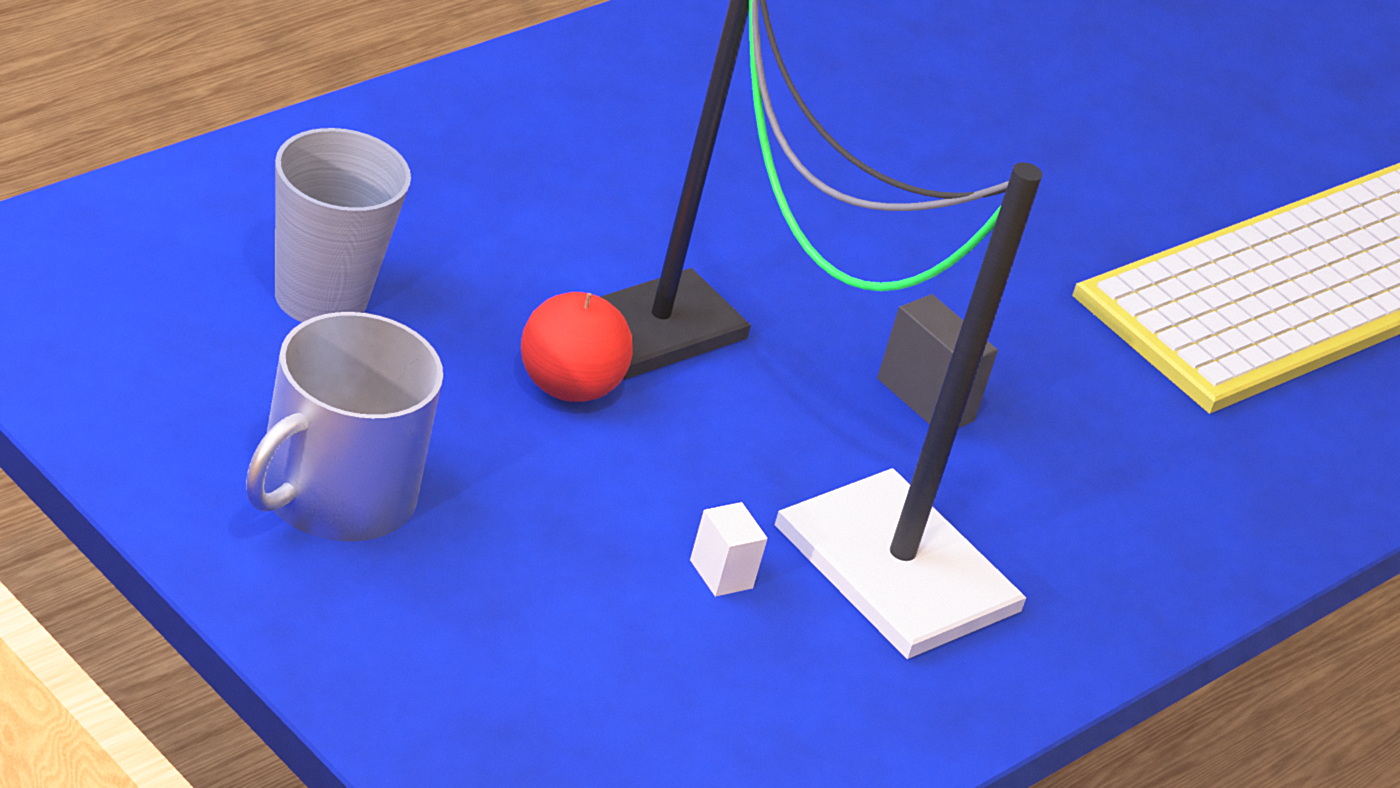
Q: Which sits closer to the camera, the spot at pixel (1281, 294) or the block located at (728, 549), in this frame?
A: block located at (728, 549)
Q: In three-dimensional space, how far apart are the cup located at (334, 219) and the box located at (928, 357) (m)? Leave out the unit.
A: 0.37
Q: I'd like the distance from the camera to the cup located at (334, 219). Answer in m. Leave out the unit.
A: 2.03
